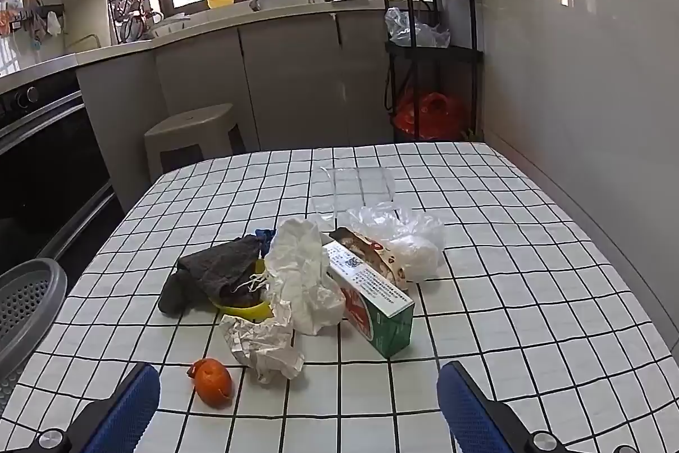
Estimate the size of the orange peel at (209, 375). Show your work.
Real size ≈ 4.0 cm
Opposite edges: (202, 358), (222, 407)
Size in pixels = √((222 − 202)² + (407 − 358)²) = 53 px
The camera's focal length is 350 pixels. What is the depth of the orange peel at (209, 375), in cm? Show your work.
Distance = focal length × real size / size in pixels = 350 × 4.0 / 53 = 26.4 cm
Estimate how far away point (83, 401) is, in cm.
26.0
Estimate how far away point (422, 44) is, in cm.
72.6
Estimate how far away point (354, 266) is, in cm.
27.4
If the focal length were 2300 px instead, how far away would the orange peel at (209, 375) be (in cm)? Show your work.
Distance = focal length × real size / size in pixels = 2300 × 4.0 / 53 = 173.6 cm
